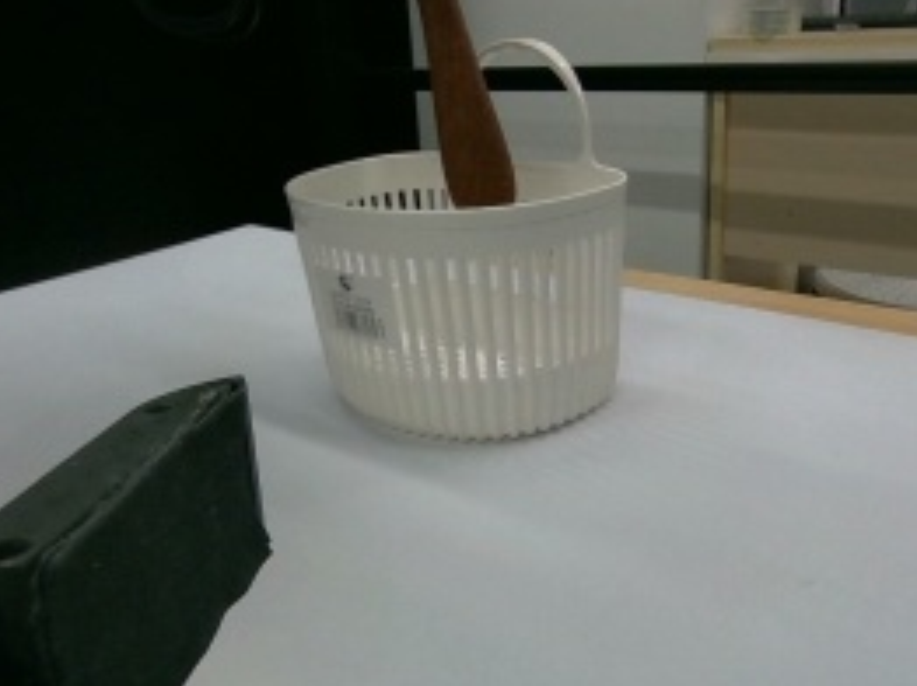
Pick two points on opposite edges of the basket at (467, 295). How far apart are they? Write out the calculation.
Actual size ~ 13.8 cm
Edges: (308, 289), (620, 211)
Apparent size = sqrt((620 - 308)**2 + (289 - 211)**2) = 322 px
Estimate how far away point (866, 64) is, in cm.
102.8
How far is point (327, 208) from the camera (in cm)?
29.6
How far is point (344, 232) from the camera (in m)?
0.30
